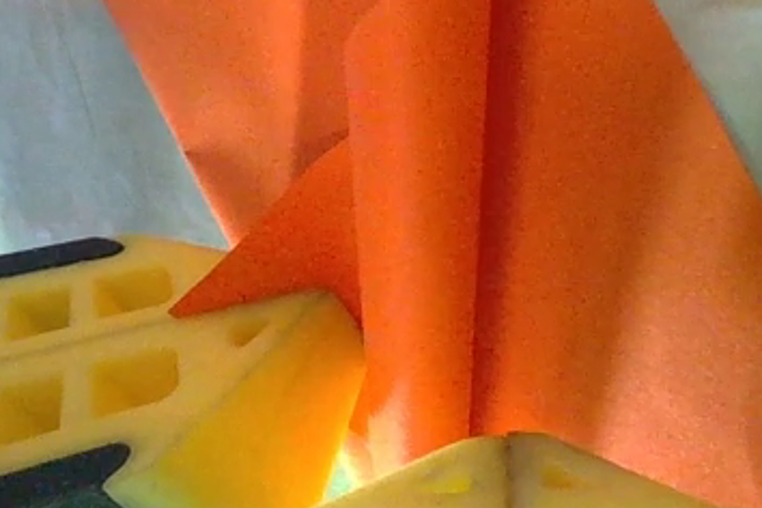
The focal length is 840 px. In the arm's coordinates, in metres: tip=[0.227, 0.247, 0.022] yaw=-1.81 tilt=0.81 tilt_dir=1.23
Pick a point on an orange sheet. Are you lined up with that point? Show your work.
Orange sheet: at (427, 89)
Spot straight below the gripper: (566, 437)
Error right in the image ~ -0.012 m
Error up in the image ~ 0.042 m
Image right, in the arm's axes = (cos(yaw), sin(yaw)) = (cos(-1.81), sin(-1.81)) = (-0.237, -0.972)
Image up, in the arm's axes = (-sin(yaw), cos(yaw)) = (0.972, -0.237)
Move = error right * image right + error up * image up = -0.012 * (-0.237, -0.972) + 0.042 * (0.972, -0.237) = (0.044, 0.002) m
New position = tip + move = (0.227, 0.247) + (0.044, 0.002) = (0.271, 0.249) m
Length of the move = sqrt(0.044**2 + 0.002**2) = 0.044 m
Lined up (within 0.02 m)? 0.044 >= 0.02, so no
